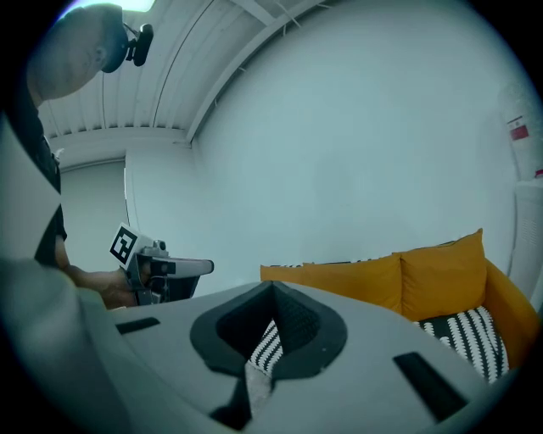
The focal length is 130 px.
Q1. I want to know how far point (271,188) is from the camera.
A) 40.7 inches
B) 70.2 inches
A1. A

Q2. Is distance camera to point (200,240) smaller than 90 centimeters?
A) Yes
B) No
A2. B

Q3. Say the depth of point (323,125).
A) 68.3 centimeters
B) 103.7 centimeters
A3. A

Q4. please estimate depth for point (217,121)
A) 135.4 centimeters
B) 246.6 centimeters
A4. A

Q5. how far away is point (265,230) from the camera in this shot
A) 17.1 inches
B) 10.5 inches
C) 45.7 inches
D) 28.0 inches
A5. C

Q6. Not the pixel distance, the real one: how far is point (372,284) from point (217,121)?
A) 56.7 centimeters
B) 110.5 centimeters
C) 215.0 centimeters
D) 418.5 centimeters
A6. C

